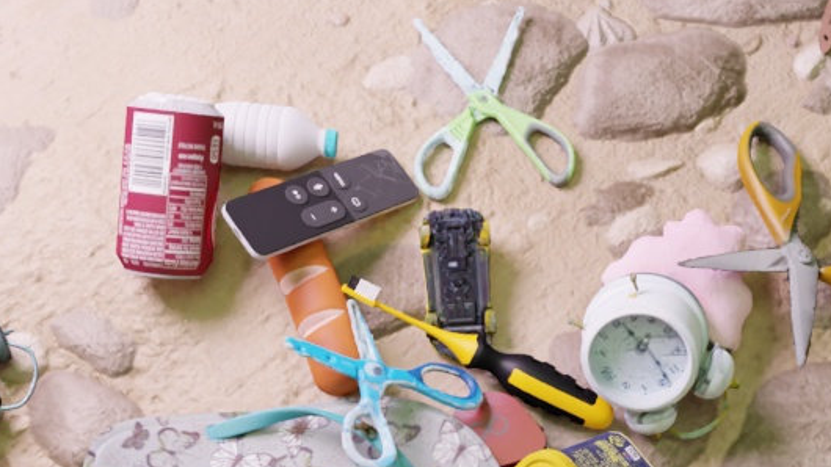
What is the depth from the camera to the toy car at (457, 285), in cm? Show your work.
Opposite edges: (473, 209), (479, 345)
Actual span parallel to the image plane ≈ 9.1 cm
Span in pixels = √((479 - 473)² + (345 - 209)²) = 136 px
Focal length ≈ 1440 px
Depth = focal length · actual span / span in pixels = 1440 · 9.1 / 136 = 96.4 cm
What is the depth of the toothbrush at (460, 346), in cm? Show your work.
Opposite edges: (341, 286), (612, 421)
Actual span parallel to the image plane ≈ 19.8 cm
Span in pixels = √((612 - 341)² + (421 - 286)²) = 303 px
Depth = focal length · actual span / span in pixels = 1440 · 19.8 / 303 = 94.1 cm
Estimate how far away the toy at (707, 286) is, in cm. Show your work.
Opposite edges: (606, 267), (741, 341)
Actual span parallel to the image plane ≈ 10.4 cm
Span in pixels = √((741 - 606)² + (341 - 267)²) = 154 px
Depth = focal length · actual span / span in pixels = 1440 · 10.4 / 154 = 97.2 cm
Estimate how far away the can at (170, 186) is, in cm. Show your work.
Opposite edges: (177, 95), (161, 278)
Actual span parallel to the image plane ≈ 12.0 cm
Span in pixels = √((177 - 161)² + (278 - 95)²) = 184 px
Depth = focal length · actual span / span in pixels = 1440 · 12.0 / 184 = 93.9 cm
